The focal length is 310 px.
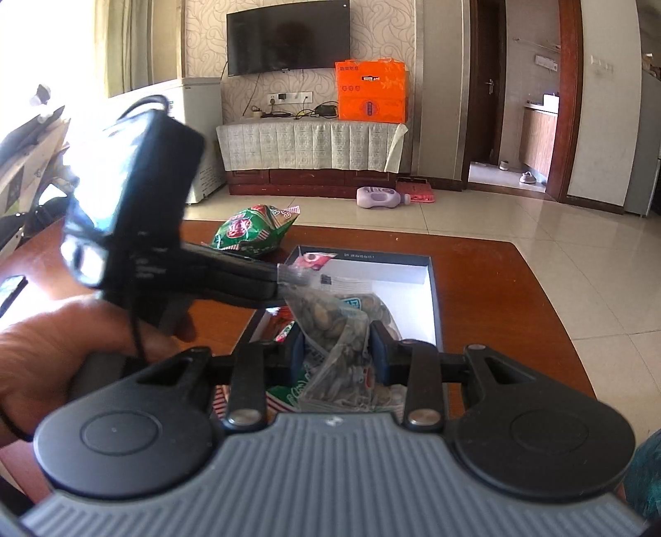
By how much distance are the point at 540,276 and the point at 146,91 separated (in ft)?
8.095

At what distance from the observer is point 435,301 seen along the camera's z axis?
299 millimetres

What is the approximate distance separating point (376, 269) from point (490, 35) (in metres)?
3.532

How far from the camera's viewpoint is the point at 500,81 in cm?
261.1

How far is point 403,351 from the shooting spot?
0.311 ft

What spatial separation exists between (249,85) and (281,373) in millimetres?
2420

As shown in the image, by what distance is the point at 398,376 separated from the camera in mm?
90

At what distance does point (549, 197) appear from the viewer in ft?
7.160

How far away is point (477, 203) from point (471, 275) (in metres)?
1.760

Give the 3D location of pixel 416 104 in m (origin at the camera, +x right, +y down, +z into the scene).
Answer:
(0.552, -1.051, 1.902)

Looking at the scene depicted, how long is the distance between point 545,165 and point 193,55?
11.044ft

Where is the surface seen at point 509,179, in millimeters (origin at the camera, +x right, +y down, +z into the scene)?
(1660, -724, 2554)

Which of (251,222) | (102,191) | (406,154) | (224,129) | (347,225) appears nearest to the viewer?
(102,191)

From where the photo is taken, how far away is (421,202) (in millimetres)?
1905

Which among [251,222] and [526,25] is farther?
[526,25]

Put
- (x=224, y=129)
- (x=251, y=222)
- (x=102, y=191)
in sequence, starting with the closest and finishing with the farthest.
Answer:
(x=102, y=191), (x=251, y=222), (x=224, y=129)

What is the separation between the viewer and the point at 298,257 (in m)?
0.389

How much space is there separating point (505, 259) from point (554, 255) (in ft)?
4.148

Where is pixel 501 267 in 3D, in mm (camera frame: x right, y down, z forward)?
(246, 20, 412)

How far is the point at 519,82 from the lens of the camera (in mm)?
2575

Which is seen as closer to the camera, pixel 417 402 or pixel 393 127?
pixel 417 402

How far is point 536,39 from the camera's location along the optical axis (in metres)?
2.226

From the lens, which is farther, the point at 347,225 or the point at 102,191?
the point at 347,225
